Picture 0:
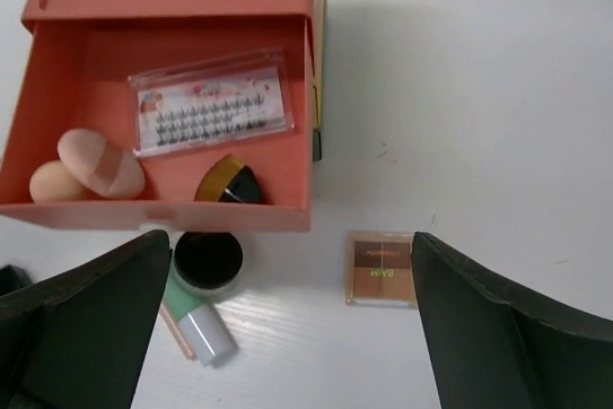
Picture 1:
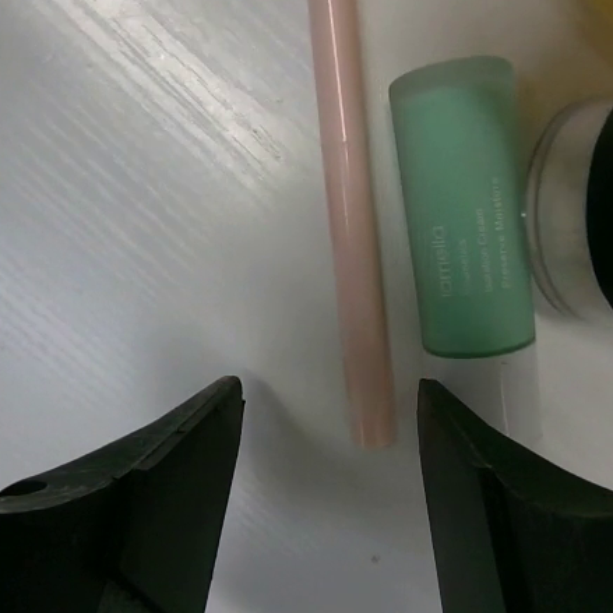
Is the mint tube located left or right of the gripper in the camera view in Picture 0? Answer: Left
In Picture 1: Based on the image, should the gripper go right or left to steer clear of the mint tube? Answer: Left
